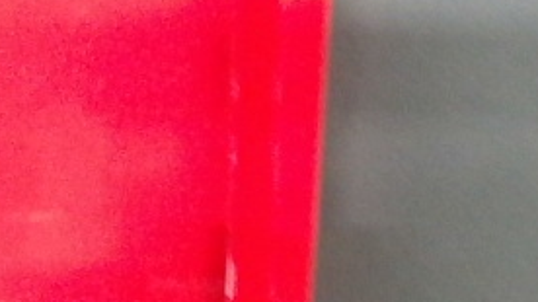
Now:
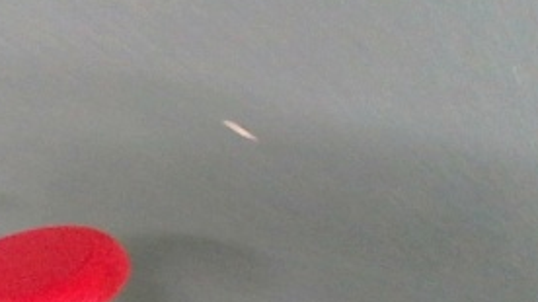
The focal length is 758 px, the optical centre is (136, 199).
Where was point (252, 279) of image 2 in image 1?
out of view
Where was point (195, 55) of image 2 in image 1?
out of view
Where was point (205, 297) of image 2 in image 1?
out of view
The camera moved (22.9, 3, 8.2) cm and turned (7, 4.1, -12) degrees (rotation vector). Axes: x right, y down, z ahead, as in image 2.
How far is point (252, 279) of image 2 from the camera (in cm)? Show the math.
Match in image 1: out of view, so can't triangulate
Estimated depth ≈ 19.0 cm
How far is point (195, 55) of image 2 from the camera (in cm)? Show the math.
Match in image 1: out of view, so can't triangulate
Estimated depth ≈ 17.5 cm
